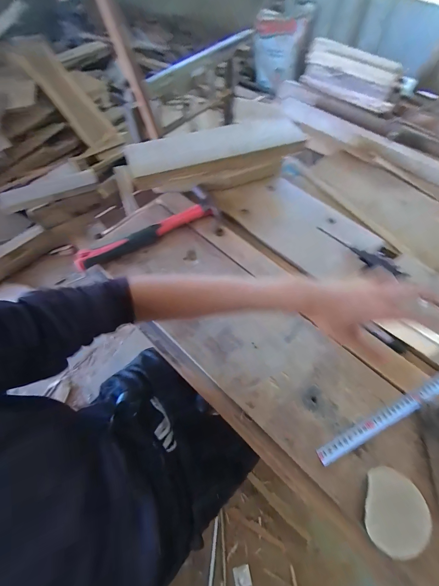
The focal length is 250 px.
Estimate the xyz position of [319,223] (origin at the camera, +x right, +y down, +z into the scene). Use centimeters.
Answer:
(22.9, -16.0, 58.6)

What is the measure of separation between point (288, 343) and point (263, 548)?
1035 mm

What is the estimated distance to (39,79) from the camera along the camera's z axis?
1524 millimetres

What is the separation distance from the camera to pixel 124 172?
1.574 meters

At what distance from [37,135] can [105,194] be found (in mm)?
682

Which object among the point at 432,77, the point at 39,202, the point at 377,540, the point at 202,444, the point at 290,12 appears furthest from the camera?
the point at 290,12

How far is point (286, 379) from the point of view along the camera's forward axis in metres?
0.435

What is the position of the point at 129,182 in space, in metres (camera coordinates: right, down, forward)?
(-0.551, -0.674, 1.551)

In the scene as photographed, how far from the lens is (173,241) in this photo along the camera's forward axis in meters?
0.560

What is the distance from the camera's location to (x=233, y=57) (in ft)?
4.279

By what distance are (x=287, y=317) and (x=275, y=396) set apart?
0.465 feet

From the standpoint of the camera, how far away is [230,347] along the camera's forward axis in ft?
1.513

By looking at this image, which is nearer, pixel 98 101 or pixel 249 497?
pixel 249 497

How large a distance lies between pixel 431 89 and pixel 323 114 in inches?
16.49

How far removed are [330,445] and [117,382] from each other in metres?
0.472

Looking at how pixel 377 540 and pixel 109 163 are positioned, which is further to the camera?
pixel 109 163

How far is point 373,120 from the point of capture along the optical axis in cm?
83.3

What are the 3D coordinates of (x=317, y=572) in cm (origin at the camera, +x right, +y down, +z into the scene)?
(37.1, 105.8, 96.4)

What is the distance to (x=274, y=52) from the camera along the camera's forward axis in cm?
209.1

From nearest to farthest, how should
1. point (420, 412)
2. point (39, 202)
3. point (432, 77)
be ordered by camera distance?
1. point (420, 412)
2. point (432, 77)
3. point (39, 202)

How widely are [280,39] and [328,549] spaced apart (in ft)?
10.328

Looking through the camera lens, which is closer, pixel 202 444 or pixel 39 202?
pixel 202 444

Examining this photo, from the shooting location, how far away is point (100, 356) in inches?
51.48
